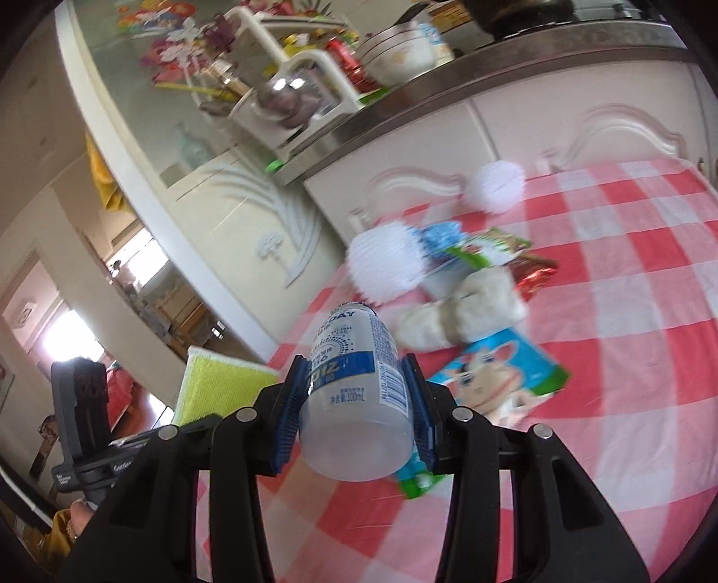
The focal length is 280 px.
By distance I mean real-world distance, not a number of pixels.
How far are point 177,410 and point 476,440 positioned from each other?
222mm

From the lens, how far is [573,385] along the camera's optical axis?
0.12 meters

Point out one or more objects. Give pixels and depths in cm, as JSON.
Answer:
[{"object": "dish rack", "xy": [335, 114], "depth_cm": 40.8}, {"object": "small white plastic bottle", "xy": [355, 395], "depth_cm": 8.1}]

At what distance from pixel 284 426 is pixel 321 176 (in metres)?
0.55

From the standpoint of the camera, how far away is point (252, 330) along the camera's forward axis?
54.2 centimetres

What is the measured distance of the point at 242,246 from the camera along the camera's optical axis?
0.57 m

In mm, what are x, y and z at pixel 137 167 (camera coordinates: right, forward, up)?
(-450, 390, 258)

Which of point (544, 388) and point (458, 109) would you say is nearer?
point (544, 388)

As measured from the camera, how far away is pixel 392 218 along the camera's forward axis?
50.0cm

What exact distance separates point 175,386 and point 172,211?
2.18m

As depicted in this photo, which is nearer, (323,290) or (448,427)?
(448,427)

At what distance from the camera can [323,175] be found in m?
0.54

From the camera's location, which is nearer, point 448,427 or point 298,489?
point 448,427

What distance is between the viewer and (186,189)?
1.576 feet

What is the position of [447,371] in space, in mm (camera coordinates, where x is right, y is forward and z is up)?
(62, 174, -54)

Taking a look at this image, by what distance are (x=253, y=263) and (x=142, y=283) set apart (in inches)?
81.10

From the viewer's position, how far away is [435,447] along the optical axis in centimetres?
6.7

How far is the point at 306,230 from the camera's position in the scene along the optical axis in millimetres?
678
